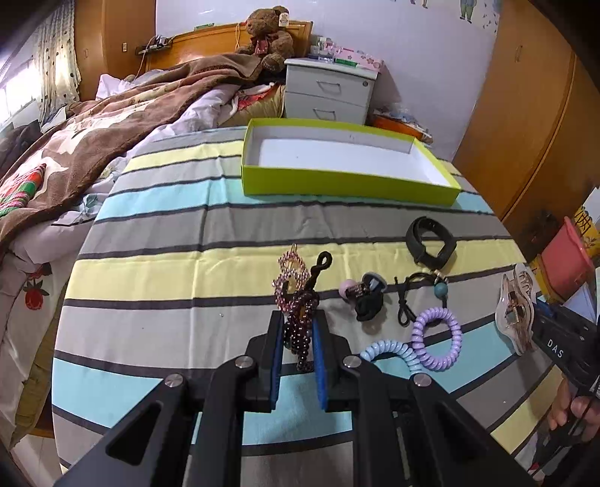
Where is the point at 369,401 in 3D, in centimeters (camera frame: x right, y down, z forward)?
(2.1, 4.2, 5.5)

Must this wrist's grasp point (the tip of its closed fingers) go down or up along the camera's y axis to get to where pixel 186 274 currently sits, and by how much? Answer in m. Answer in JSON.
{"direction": "up", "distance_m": 0.022}

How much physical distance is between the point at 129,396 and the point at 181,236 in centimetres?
13.9

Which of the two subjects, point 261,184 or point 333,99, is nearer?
point 261,184

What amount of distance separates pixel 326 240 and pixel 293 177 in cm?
6.9

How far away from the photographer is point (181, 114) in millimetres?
518

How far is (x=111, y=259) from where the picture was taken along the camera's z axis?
0.162 m

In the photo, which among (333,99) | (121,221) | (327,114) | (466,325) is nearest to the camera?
(466,325)

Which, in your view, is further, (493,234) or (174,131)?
(174,131)

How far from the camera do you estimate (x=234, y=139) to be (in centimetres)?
30.3

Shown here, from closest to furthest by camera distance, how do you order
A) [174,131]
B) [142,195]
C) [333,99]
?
1. [142,195]
2. [174,131]
3. [333,99]

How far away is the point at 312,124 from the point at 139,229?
269 mm

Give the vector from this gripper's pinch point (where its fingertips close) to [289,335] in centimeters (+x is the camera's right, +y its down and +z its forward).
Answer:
(-0.3, 0.5, -1.6)

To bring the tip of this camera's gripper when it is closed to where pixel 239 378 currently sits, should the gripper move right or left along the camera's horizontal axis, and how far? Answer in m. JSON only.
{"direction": "left", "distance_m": 0.018}

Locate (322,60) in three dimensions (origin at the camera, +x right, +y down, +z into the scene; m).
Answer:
(0.124, -0.946, 0.796)

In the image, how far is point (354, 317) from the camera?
15.7cm

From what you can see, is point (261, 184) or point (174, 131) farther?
point (174, 131)

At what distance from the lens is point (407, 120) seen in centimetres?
102.2

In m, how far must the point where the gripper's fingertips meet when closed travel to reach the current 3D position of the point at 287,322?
0.014

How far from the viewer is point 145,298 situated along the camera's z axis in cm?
14.7

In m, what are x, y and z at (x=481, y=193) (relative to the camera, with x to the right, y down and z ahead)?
(0.798, -0.279, 0.729)

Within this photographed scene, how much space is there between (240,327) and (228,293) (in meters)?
0.028

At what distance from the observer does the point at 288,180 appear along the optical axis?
21.3cm

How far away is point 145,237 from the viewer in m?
0.180

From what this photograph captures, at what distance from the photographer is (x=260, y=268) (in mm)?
174

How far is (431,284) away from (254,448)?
18.7 centimetres

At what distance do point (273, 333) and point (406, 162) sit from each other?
1.119 feet
